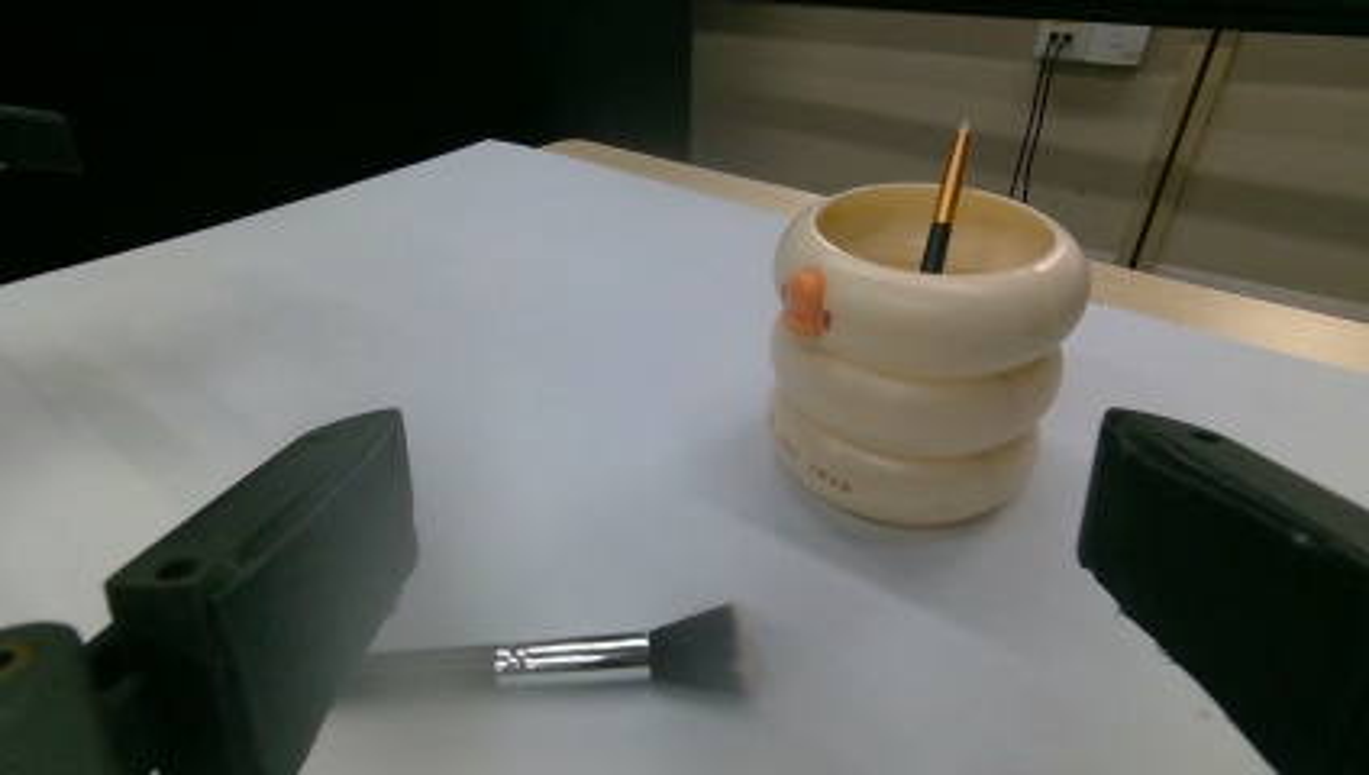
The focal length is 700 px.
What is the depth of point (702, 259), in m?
0.444
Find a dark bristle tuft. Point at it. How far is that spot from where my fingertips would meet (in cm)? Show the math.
Where the fingertips would meet: pixel (739, 438), depth: about 11.2 cm
Dark bristle tuft: pixel (695, 640), depth: about 20.3 cm
Ahead = object depth - fingertip depth = 20.3 - 11.2 = 9.1 cm
Right of the fingertips: about -0.5 cm
Down from the fingertips: about 6.6 cm
Total distance = sqrt(ahead^2 + right^2 + down^2) = sqrt(9.1^2 + (-0.5)^2 + 6.6^2) = 11.3 cm
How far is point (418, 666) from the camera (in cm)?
21.5
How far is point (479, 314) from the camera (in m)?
0.397
